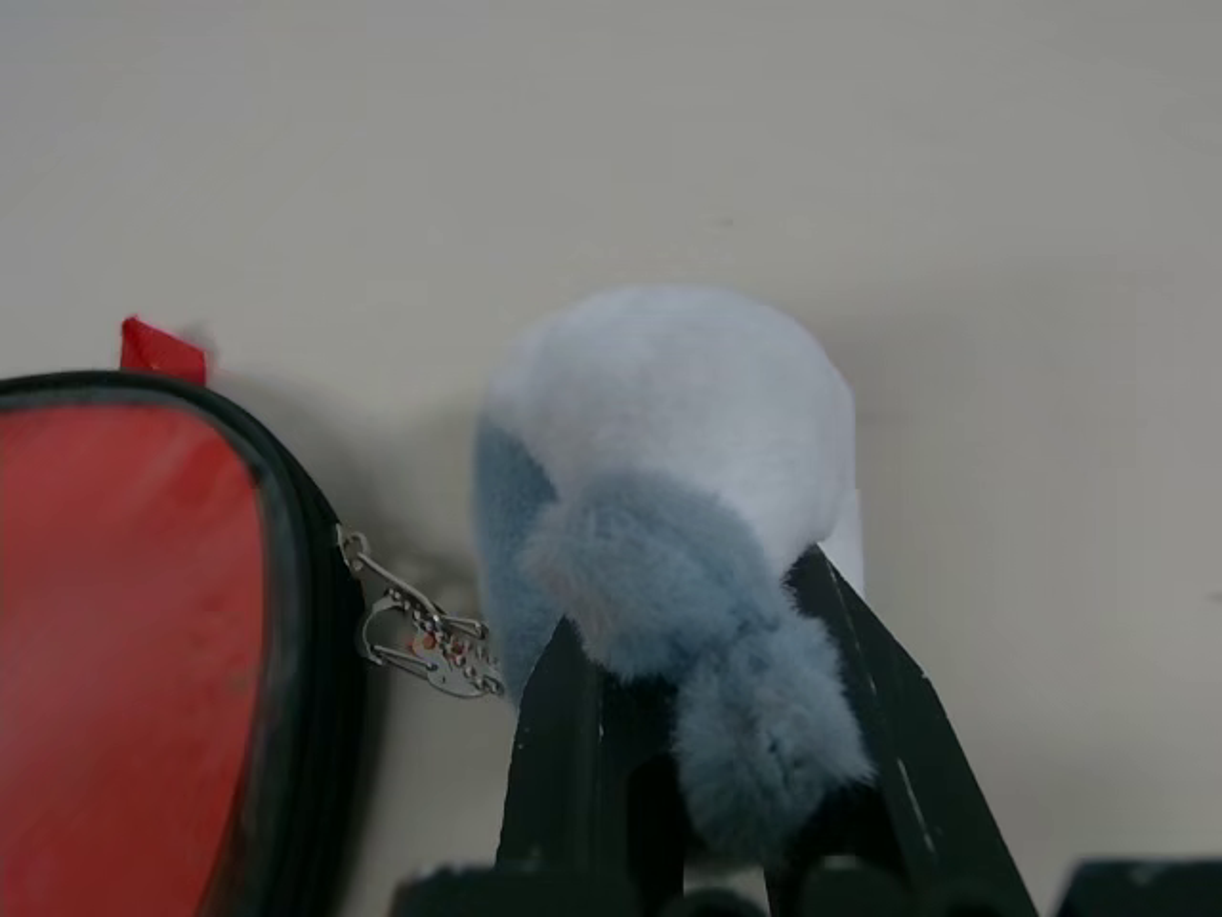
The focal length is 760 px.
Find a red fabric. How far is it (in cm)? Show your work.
Pixel: (149, 348)
Edge pixels: (122, 341), (204, 359)
Span in the image = √((204 - 122)² + (359 - 341)²) = 84 px
Real span ≈ 2.1 cm
Distance from the camera = focal length × real span / span in the image = 760 × 2.1 / 84 = 19.0 cm
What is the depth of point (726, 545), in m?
0.065
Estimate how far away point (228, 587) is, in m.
0.142
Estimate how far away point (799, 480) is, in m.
0.078
